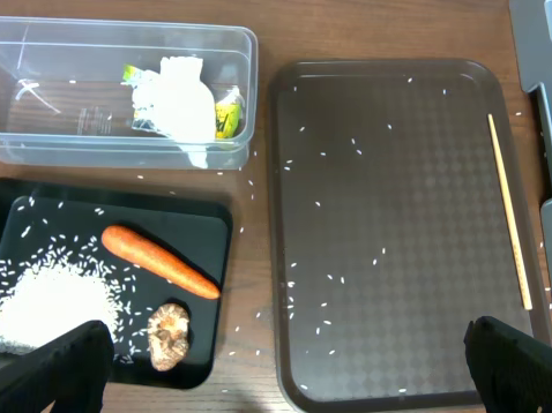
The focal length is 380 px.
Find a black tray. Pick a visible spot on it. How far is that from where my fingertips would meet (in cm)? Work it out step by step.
Where the fingertips would meet: pixel (286, 338), depth ≈ 9.5 cm
Black tray: pixel (392, 114), depth ≈ 47.2 cm
Forward = object depth − fingertip depth = 47.2 − 9.5 = 37.7 cm
Right of the fingertips ≈ 12.9 cm
Down from the fingertips ≈ -14.8 cm
Total distance = √(forward² + right² + down²) = √(37.7² + 12.9² + (-14.8)²) = 42.5 cm
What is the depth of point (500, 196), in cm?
44.9
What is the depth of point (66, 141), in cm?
35.5
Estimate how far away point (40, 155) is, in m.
0.410
